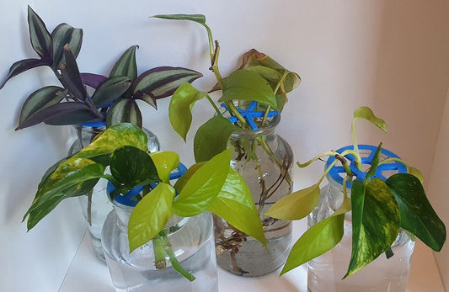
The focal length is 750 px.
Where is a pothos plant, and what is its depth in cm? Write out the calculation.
Position in the image: (153, 199)
Edge pixels: (47, 172), (254, 207)
Apparent span = √((254 − 47)² + (207 − 172)²) = 210 px
Actual span ≈ 17.2 cm
Distance from the camera = focal length × actual span ÷ apparent span = 750 × 17.2 ÷ 210 = 61.4 cm
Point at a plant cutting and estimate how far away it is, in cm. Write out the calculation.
Position in the image: (248, 143)
Edge pixels: (205, 17), (263, 274)
Apparent span = √((263 − 205)² + (274 − 17)²) = 263 px
Actual span ≈ 27.0 cm
Distance from the camera = focal length × actual span ÷ apparent span = 750 × 27.0 ÷ 263 = 77.0 cm
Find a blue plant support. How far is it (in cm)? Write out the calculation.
Position in the image: (366, 161)
Edge pixels: (326, 167), (403, 163)
Apparent span = √((403 − 326)² + (167 − 163)²) = 77 px
Actual span ≈ 6.9 cm
Distance from the camera = focal length × actual span ÷ apparent span = 750 × 6.9 ÷ 77 = 67.2 cm
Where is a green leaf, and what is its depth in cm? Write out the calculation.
Position in the image: (371, 222)
Edge pixels: (365, 265), (378, 178)
Apparent span = √((378 − 365)² + (265 − 178)²) = 88 px
Actual span ≈ 6.8 cm
Distance from the camera = focal length × actual span ÷ apparent span = 750 × 6.8 ÷ 88 = 58.0 cm
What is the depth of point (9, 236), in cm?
71.5
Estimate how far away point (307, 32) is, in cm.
77.6
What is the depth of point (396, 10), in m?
0.745
